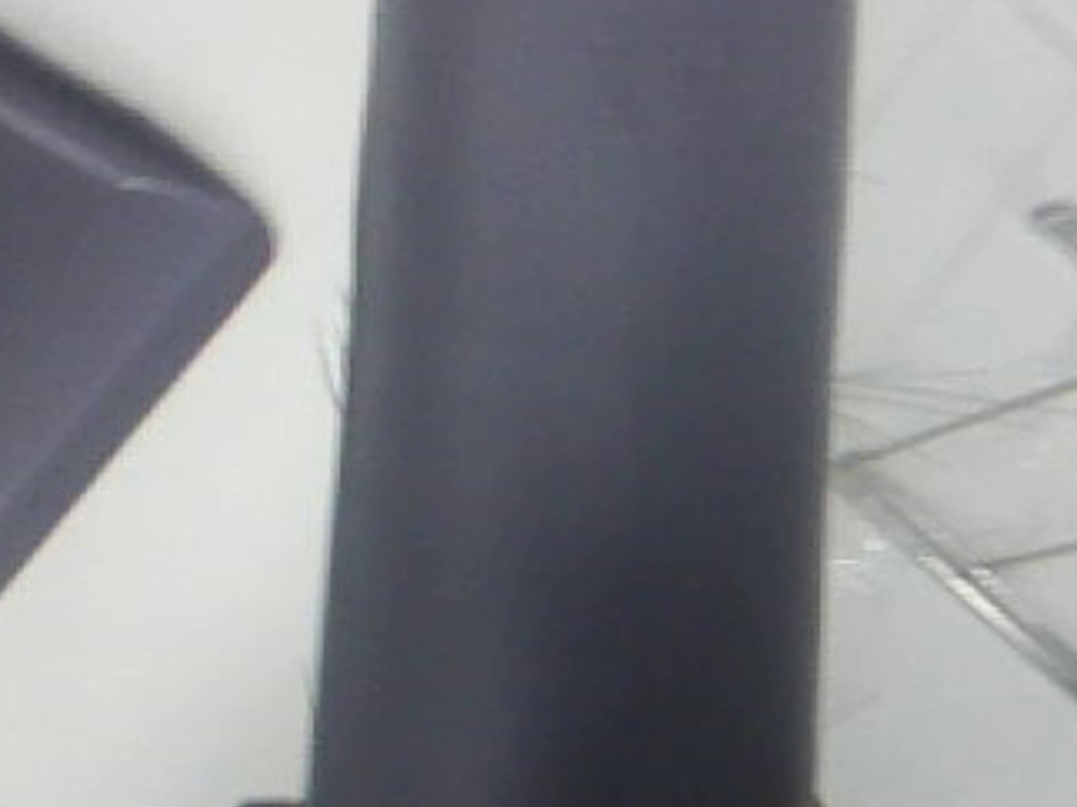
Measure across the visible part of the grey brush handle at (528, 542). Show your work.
Real span ≈ 2.9 cm
Opposite edges: (334, 534), (820, 556)
Span in the image = sqrt((820 - 334)^2 + (556 - 534)^2) = 486 px
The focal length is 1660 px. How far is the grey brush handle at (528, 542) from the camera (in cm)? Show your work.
Distance = focal length * real span / span in the image = 1660 * 2.9 / 486 = 9.9 cm
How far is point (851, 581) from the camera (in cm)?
35.3
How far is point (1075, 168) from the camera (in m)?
0.38
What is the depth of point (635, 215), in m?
0.09
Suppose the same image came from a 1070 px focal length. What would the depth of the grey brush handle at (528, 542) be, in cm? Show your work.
Distance = focal length * real span / span in the image = 1070 * 2.9 / 486 = 6.4 cm
